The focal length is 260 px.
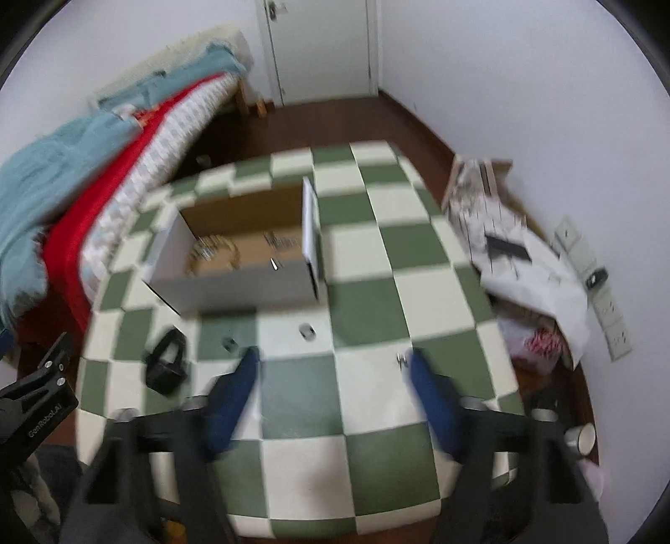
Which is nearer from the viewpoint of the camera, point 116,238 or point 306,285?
point 306,285

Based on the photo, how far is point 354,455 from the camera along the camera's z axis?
0.177m

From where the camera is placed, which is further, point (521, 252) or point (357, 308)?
point (521, 252)

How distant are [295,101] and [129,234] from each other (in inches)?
79.39

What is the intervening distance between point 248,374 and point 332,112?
194.4 cm

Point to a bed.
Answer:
[83,180]

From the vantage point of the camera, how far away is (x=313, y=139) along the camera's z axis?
1323mm

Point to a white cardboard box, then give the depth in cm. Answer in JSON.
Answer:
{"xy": [234, 289], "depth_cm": 22.8}

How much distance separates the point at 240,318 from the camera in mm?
254

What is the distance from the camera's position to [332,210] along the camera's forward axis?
33.1 cm

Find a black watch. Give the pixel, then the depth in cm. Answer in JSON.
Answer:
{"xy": [164, 366], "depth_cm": 19.8}

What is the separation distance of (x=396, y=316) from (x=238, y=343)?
158 mm

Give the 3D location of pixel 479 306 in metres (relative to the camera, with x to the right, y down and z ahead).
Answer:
(0.154, 0.023, 0.242)

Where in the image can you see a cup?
(580, 438)

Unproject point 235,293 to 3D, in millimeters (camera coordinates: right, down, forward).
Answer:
(-93, 9, 234)

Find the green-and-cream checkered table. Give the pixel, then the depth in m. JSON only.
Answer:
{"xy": [369, 301], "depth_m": 0.255}

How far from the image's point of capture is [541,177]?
55.3cm

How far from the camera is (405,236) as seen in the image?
0.299m

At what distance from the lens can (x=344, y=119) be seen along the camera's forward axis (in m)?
1.472

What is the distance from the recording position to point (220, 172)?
1.382 ft

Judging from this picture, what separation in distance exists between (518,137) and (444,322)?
0.818 meters

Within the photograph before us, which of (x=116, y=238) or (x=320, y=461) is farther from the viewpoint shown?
(x=116, y=238)

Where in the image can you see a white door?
(323, 46)
